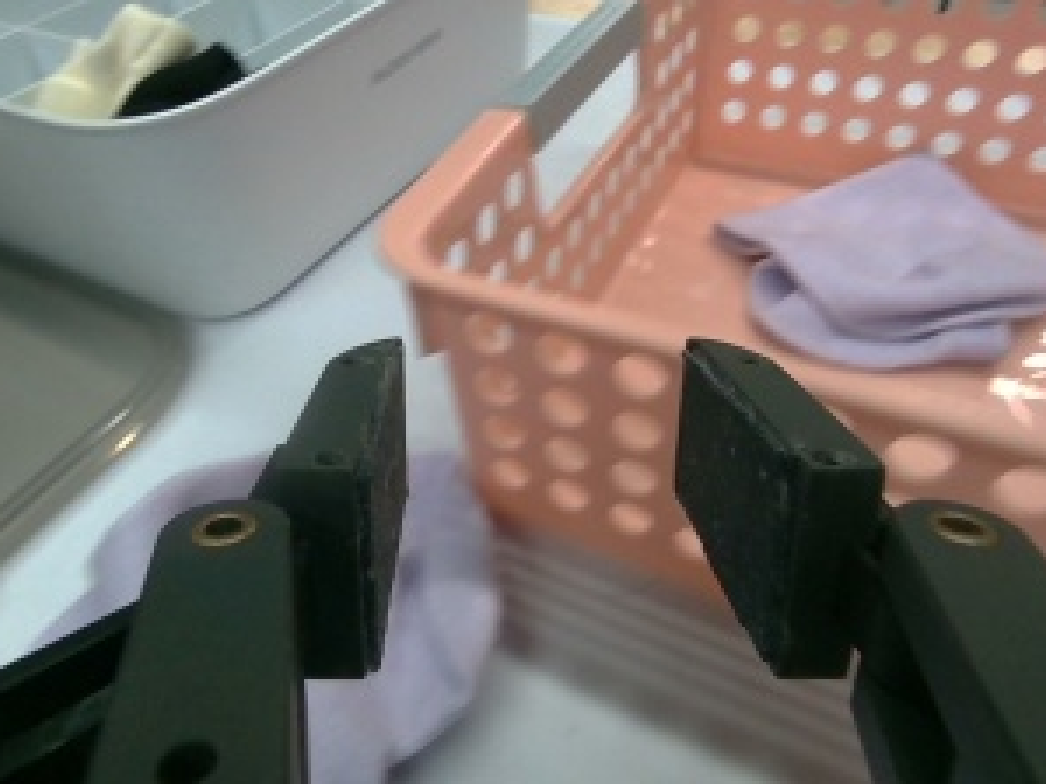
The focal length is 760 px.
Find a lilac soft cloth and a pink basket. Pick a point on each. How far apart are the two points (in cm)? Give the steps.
Lilac soft cloth: pixel (900, 274), depth ≈ 22.3 cm
Pink basket: pixel (1030, 61), depth ≈ 24.0 cm
Gap in the image plane ≈ 8.7 cm
Depth gap = 24.0 − 22.3 = 1.7 cm
Distance = √(gap in the image plane² + depth gap²) = √(8.7² + 1.7²) = 8.9 cm
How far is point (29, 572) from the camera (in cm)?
19.7
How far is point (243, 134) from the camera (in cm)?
22.3
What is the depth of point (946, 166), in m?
0.261
